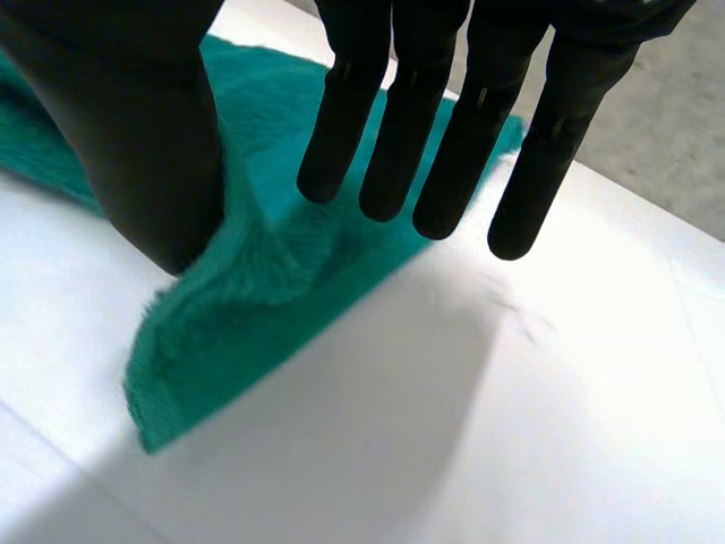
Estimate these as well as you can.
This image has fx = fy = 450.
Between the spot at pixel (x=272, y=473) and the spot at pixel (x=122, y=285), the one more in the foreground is the spot at pixel (x=272, y=473).
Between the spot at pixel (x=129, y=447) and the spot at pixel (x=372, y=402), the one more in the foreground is the spot at pixel (x=129, y=447).
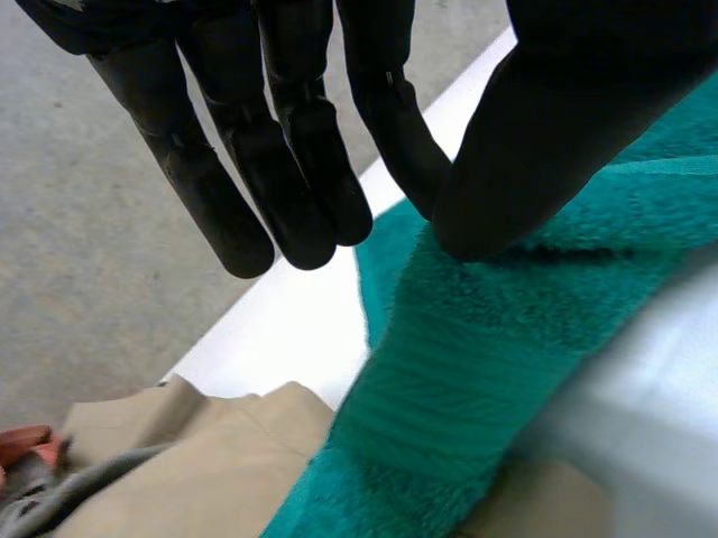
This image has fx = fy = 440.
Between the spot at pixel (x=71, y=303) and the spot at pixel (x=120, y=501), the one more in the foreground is the spot at pixel (x=120, y=501).
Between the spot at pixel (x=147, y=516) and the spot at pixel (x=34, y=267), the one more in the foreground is the spot at pixel (x=147, y=516).
